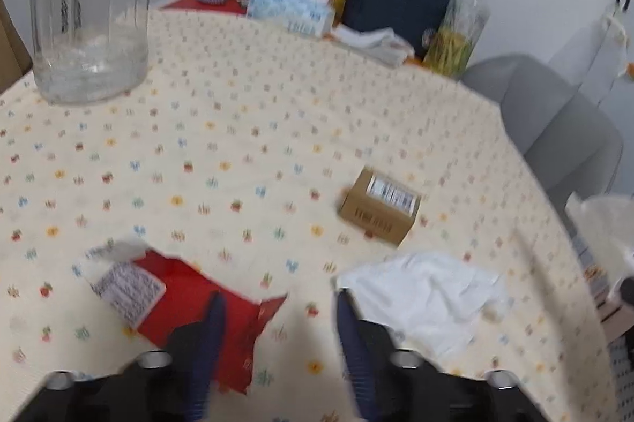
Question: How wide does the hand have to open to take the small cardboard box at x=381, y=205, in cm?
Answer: Roughly 4.8 centimeters

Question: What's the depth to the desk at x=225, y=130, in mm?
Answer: Roughly 259 millimeters

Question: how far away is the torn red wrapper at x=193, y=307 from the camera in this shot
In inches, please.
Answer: Roughly 6.1 inches

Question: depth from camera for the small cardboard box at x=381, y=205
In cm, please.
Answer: Roughly 19.9 centimeters

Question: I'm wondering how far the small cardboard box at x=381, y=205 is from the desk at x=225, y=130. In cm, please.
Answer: Roughly 13.7 centimeters

